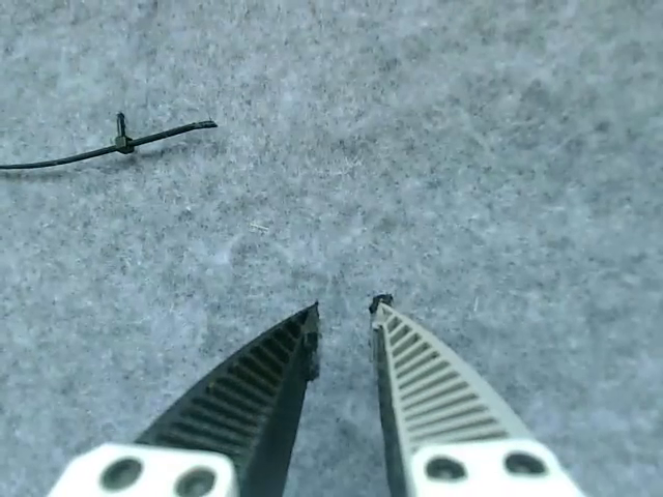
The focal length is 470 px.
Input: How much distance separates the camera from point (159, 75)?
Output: 15.6 cm.
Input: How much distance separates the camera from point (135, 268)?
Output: 15.8 cm.
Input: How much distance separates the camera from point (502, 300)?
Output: 12.4 cm.
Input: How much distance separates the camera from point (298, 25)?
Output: 14.2 cm.
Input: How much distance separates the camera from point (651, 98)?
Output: 11.5 cm.
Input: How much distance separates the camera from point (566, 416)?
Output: 12.0 cm.
